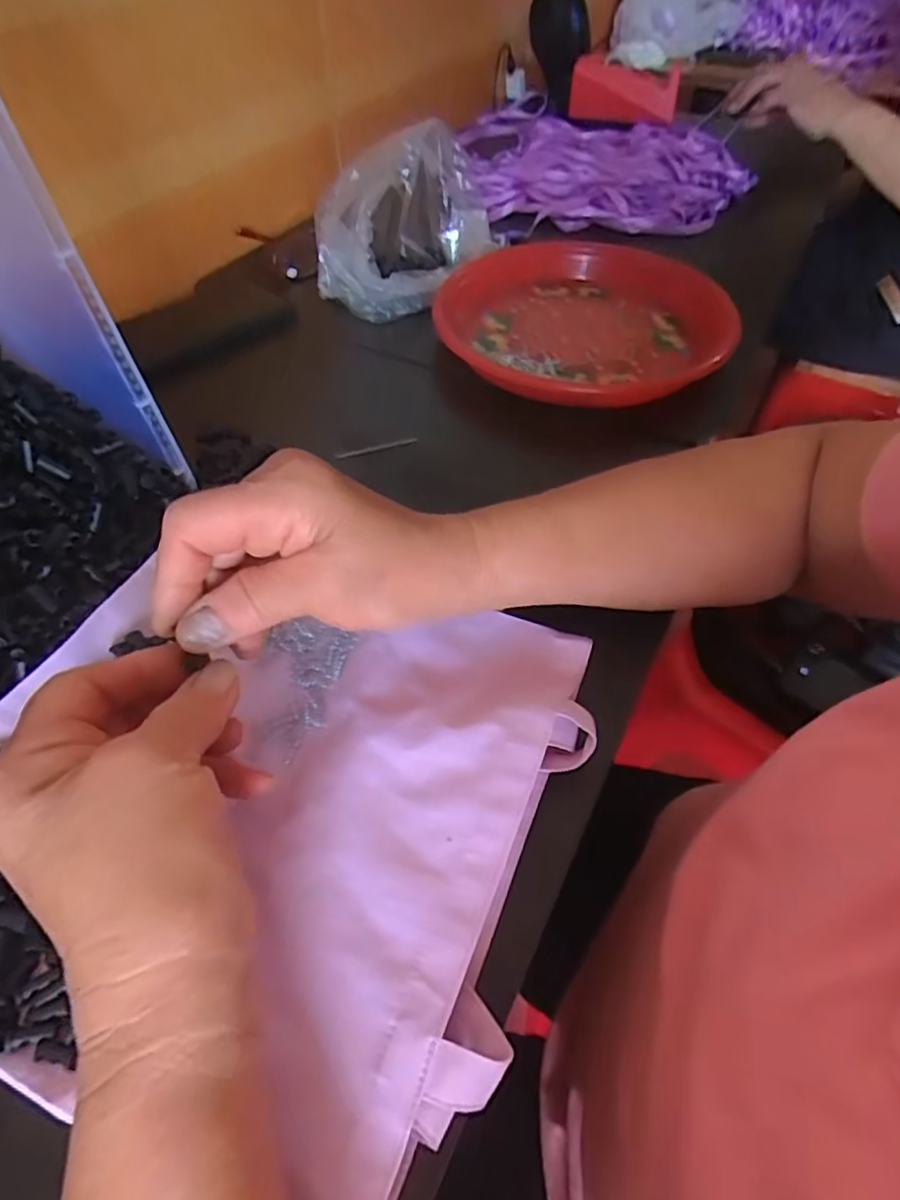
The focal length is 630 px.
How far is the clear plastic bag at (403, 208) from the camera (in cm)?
53.8
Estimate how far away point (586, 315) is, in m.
0.495
